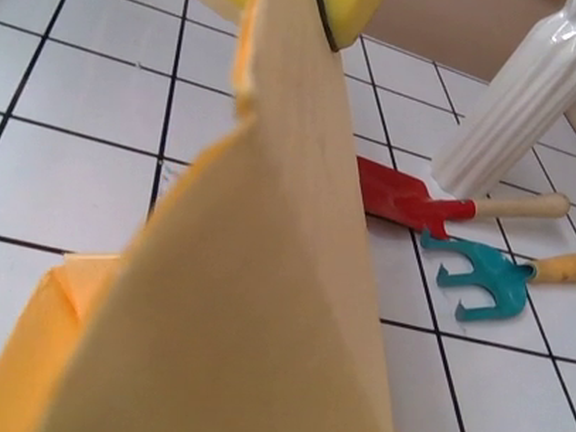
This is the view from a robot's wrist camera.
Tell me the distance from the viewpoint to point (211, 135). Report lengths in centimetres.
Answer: 42 cm.
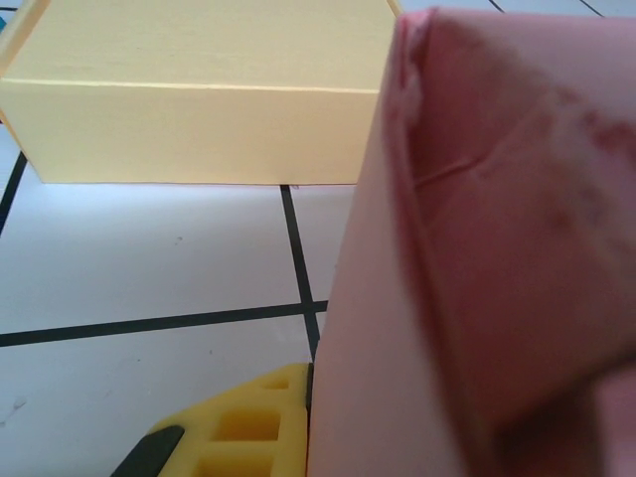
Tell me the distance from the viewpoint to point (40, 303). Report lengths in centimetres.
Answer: 12 cm.
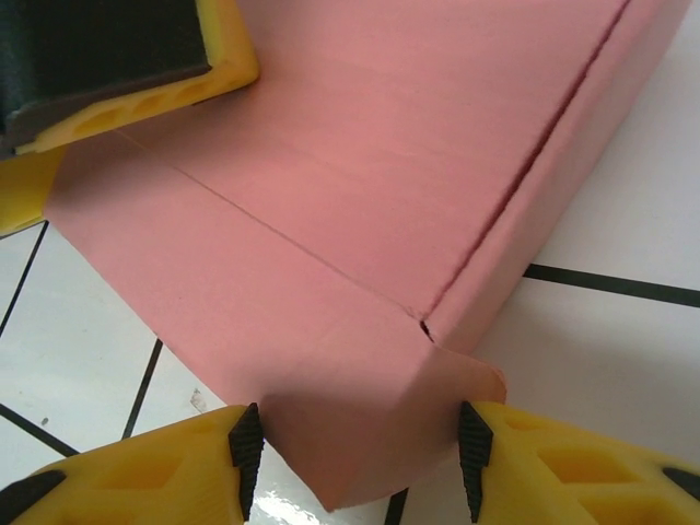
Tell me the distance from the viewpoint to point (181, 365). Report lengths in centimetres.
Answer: 15 cm.
